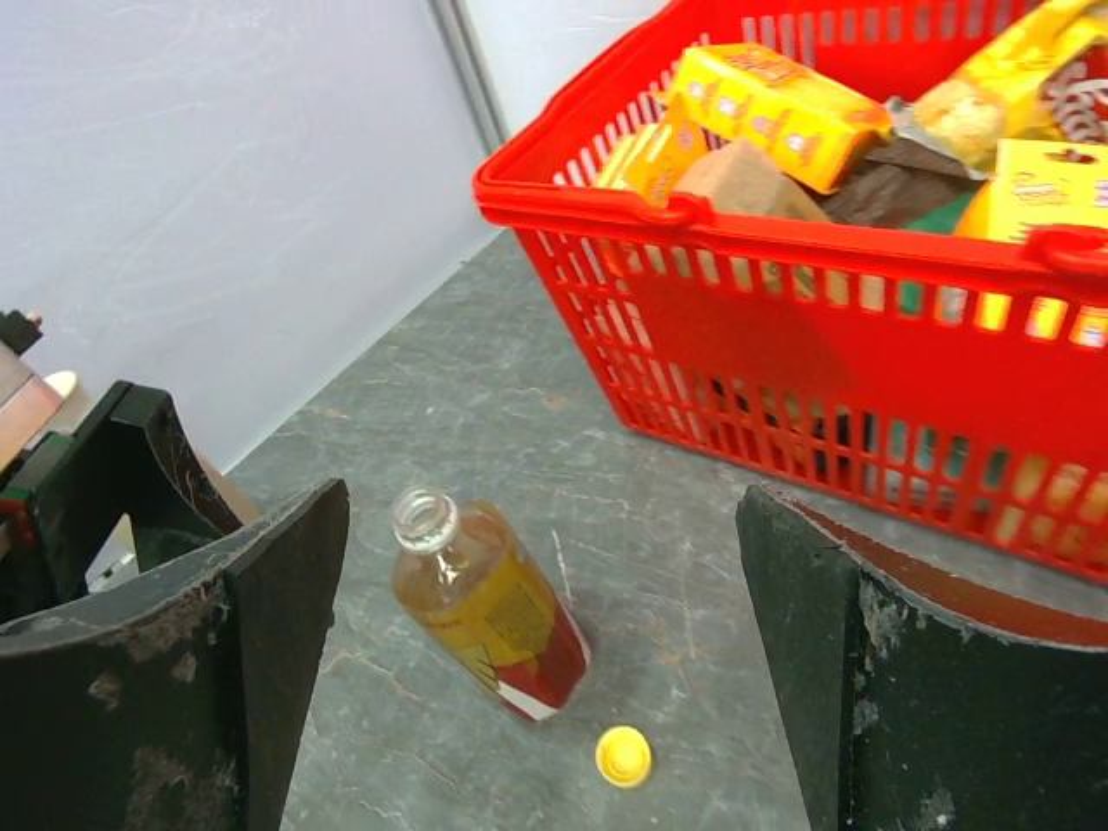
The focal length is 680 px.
**Which would be easier to squeeze onto a nearly full shelf, the bottle at (468, 580) or the yellow cap at (620, 748)?**
the yellow cap

**From one position equally far from both, which of the yellow cap at (620, 748) or the bottle at (468, 580) would only fit entirely in the frame at a wider zoom?**
the bottle

**With y measured upward from the image's bottom edge, which of the bottle at (468, 580) or the yellow cap at (620, 748) comes first when sorting by y ascending?**
the yellow cap

